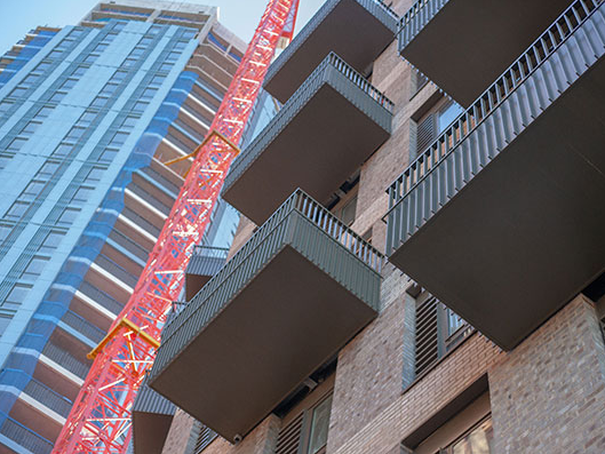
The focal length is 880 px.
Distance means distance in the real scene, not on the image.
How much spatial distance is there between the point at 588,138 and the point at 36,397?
53.7m

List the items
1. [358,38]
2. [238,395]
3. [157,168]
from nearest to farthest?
1. [238,395]
2. [358,38]
3. [157,168]

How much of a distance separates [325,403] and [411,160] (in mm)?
5550

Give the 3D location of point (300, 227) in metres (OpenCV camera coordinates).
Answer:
(-0.04, 0.00, 14.57)

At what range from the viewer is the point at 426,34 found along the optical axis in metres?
16.6

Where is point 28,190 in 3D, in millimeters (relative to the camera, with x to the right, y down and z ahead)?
(-21387, -2852, 69204)

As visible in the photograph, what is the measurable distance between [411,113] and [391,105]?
54.3 inches

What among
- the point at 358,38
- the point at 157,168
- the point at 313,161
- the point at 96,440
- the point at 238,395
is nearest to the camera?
the point at 238,395

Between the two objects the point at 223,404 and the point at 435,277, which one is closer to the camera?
the point at 435,277

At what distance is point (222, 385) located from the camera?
1540cm

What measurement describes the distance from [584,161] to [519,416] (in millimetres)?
2857

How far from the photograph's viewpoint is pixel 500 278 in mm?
10449

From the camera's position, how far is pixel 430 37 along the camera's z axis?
1658 centimetres

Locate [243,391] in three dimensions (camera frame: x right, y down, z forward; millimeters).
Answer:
(-1037, 2874, 15453)

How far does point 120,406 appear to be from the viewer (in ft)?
162

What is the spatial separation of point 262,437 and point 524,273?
21.8ft

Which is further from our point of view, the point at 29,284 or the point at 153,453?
the point at 29,284

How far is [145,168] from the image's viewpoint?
251ft

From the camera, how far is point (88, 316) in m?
64.5

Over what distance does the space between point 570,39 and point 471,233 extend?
8.17 ft

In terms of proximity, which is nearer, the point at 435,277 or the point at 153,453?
the point at 435,277

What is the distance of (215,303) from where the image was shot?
15.0 meters

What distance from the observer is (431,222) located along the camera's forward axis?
1054cm
